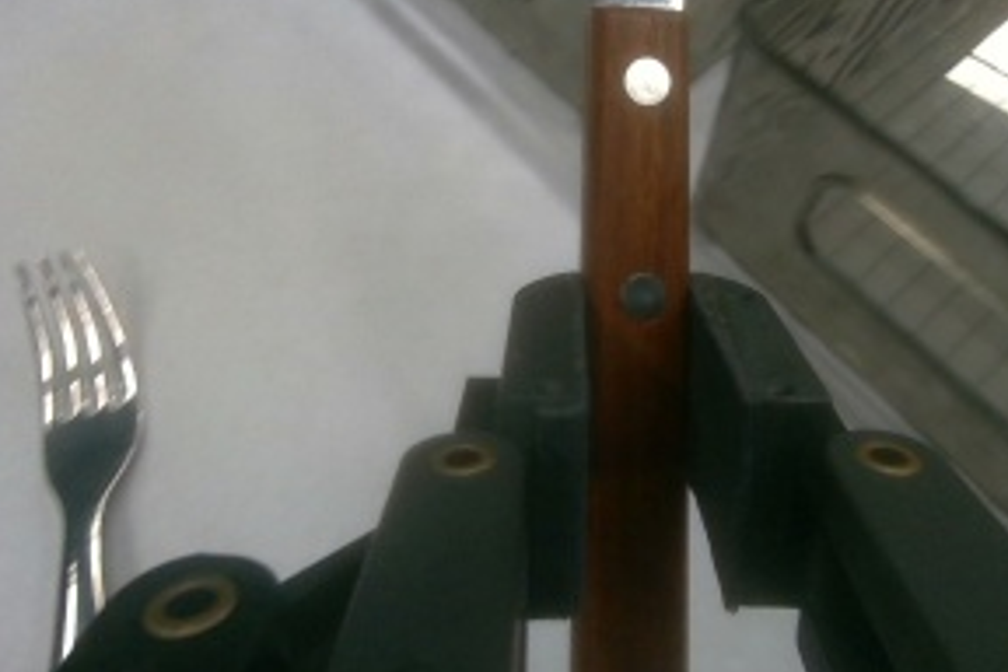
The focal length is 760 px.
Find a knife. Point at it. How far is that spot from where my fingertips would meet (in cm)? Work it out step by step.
Where the fingertips would meet: at (626, 328), depth ≈ 11.2 cm
Knife: at (635, 215), depth ≈ 8.7 cm
Forward = object depth - fingertip depth = 8.7 - 11.2 = -2.5 cm
Right of the fingertips ≈ -0.1 cm
Down from the fingertips ≈ -1.4 cm
Distance = √(forward² + right² + down²) = √((-2.5)² + (-0.1)² + (-1.4)²) = 2.9 cm
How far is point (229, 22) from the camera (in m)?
0.257
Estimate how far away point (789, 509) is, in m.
0.071
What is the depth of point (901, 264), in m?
0.214
